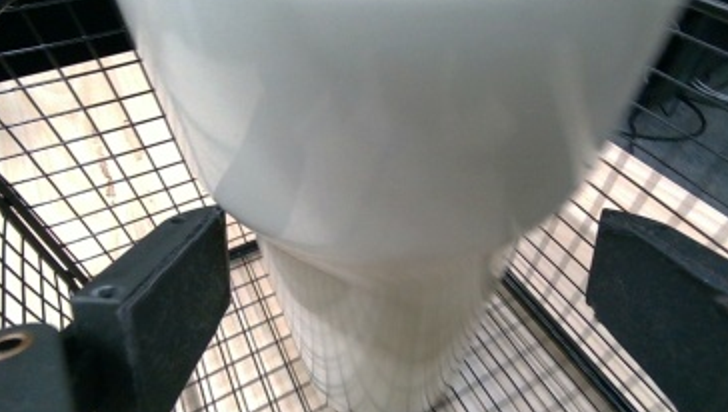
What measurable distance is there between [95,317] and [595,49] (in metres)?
0.070

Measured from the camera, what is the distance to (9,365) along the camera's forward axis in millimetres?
48

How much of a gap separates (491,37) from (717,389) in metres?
0.062

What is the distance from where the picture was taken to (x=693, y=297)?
0.222ft

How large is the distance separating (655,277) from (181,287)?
0.262 ft

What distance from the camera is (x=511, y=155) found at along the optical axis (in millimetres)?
61

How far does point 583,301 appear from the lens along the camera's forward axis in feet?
0.766

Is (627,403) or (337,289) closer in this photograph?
(337,289)

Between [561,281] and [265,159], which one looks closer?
[265,159]

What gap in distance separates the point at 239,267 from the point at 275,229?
18.6 centimetres

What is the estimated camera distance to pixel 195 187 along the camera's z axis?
29.9 cm

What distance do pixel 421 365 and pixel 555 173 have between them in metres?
0.089

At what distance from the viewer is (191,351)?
76 mm

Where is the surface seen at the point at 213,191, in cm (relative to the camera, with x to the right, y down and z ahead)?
(-2.5, -0.3, 7.2)

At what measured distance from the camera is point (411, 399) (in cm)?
16.7

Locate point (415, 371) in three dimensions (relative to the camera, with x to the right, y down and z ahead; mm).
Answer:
(16, 53, 141)

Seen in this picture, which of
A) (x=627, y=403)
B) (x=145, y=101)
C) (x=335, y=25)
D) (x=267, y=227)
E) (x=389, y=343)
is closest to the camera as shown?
(x=335, y=25)

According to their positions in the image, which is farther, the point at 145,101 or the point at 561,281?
the point at 145,101

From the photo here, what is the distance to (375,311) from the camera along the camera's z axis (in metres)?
0.104

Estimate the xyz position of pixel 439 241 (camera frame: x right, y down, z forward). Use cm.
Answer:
(1.2, 0.6, 7.3)

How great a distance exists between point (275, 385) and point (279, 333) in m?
0.026

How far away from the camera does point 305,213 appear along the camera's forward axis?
7.0 cm

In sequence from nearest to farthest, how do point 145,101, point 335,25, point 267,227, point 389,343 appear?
1. point 335,25
2. point 267,227
3. point 389,343
4. point 145,101
